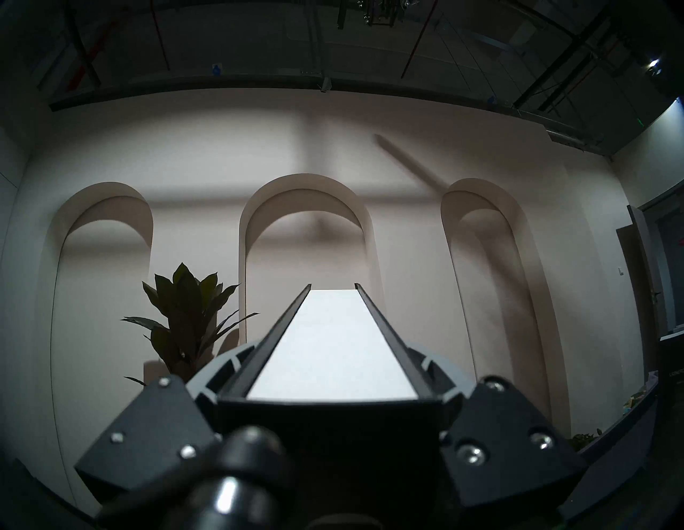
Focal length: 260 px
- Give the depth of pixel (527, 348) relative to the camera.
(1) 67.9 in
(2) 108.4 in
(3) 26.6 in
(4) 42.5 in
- (1)
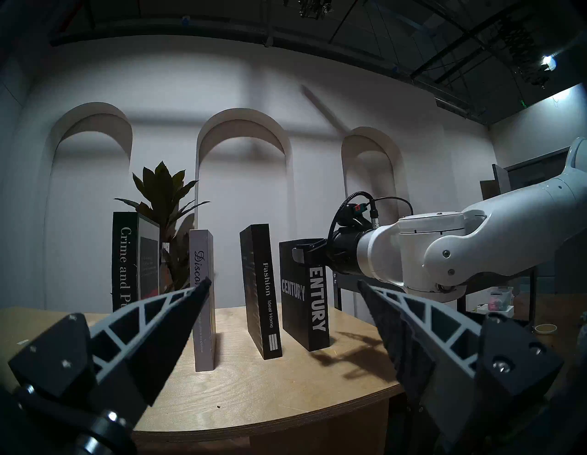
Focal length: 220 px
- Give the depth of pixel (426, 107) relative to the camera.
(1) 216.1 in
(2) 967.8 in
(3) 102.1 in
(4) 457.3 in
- (3)
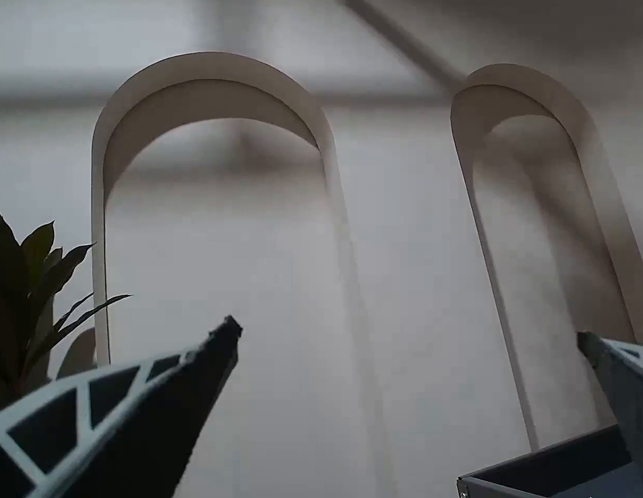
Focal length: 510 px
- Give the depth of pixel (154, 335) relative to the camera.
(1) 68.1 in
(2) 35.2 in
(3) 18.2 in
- (1)
